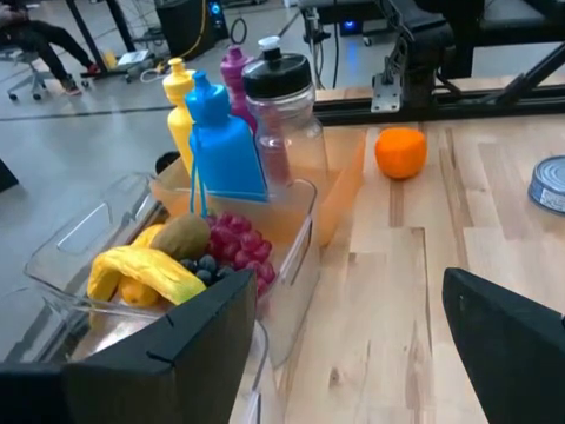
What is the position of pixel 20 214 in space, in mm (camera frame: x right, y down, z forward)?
(-1558, 18, 2414)

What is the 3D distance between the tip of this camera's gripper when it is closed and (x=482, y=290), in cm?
3.5

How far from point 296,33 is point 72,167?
2908mm

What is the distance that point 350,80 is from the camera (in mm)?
2894

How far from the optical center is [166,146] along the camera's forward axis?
9.078ft

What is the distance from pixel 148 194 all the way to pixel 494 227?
42.5 centimetres

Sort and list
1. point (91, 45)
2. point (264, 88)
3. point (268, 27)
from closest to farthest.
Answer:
point (264, 88) → point (91, 45) → point (268, 27)

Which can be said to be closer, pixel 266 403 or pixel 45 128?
pixel 266 403

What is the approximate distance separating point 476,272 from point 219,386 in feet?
1.205

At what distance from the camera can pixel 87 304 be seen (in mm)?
338

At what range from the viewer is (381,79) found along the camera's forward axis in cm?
75.1

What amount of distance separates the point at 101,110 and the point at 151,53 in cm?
102.8

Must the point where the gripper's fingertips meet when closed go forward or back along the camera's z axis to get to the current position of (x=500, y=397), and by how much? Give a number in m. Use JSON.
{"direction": "back", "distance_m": 0.032}

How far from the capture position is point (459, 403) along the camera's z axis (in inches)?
11.10

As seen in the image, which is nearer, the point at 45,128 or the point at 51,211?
the point at 51,211

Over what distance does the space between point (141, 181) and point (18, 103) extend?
15.371 feet

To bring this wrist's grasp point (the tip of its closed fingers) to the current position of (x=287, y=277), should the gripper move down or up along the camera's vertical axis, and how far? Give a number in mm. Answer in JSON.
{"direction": "down", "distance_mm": 33}

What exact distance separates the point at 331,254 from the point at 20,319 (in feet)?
1.001

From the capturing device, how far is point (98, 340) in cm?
41.5

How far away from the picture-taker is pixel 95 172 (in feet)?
8.710

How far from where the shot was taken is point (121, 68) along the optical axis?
414.9cm

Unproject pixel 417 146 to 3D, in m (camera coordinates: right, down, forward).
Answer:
(0.182, -0.088, 0.499)

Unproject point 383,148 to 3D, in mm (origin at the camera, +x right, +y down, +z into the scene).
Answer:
(139, -86, 513)

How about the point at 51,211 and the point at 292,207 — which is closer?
the point at 292,207

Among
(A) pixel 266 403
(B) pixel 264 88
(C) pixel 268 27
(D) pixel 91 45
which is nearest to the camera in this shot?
(A) pixel 266 403

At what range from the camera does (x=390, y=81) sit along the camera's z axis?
73.9 centimetres

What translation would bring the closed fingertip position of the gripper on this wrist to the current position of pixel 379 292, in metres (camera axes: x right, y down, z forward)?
(0.080, 0.062, 0.274)
